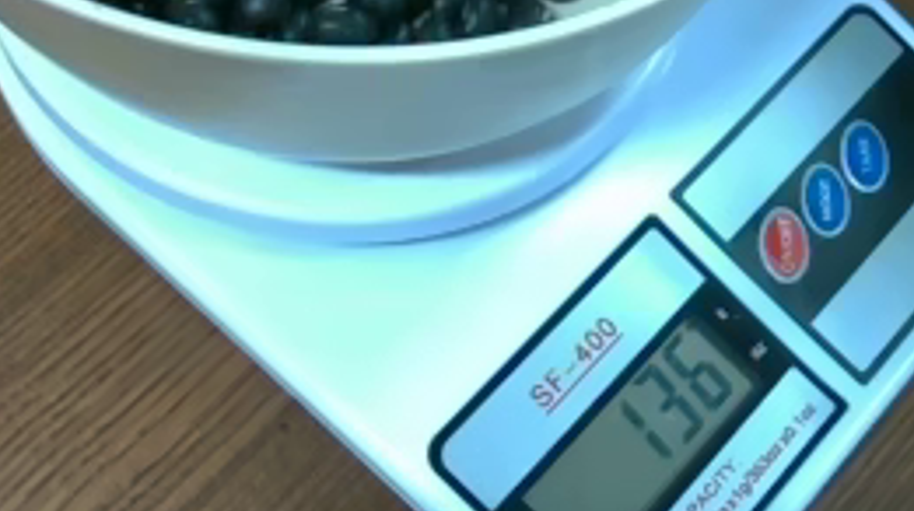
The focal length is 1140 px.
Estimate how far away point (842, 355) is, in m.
0.23
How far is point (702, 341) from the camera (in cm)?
22.6
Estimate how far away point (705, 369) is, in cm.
22.5
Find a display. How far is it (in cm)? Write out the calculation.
Location: (663, 418)
Opposite edges: (604, 407), (680, 475)
Size in pixels = √((680 − 604)² + (475 − 407)²) = 102 px
Physical size ≈ 2.0 cm
Distance = focal length × physical size / size in pixels = 1140 × 2.0 / 102 = 22.4 cm
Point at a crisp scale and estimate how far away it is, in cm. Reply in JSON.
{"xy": [611, 316], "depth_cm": 22.3}
